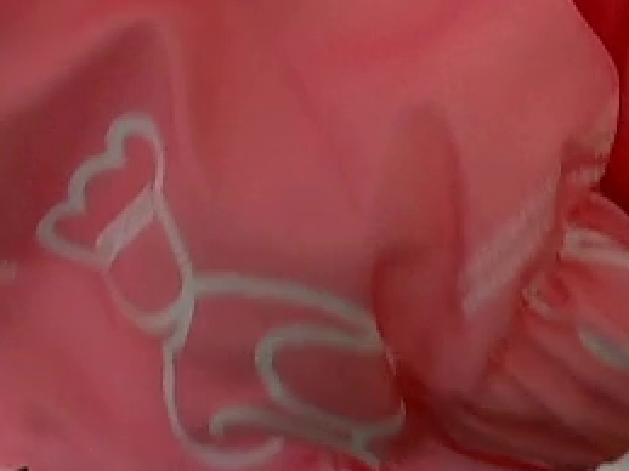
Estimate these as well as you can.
What's the depth of point (59, 32) in this frame? Tell me briefly.
Roughly 12.4 centimeters from the viewpoint.
What's the camera depth reading for point (285, 299)? Tell me briefly.
Roughly 12.2 centimeters.
Say the depth of point (584, 110). Tell me briefly.
About 11.8 centimeters.
Check which of point (299, 93) and point (44, 275) is farther from the camera. Answer in a sentence.
Point (44, 275) is deeper.
I'd like the distance from the camera to point (183, 379). Tell me briefly.
About 13.3 centimeters.
point (401, 438) further than 6.5 centimeters from cam
Reply YES or NO.
YES
I want to know how far point (59, 32) is from point (584, 110). Tell me briefly.
Looks like 6.6 centimeters.
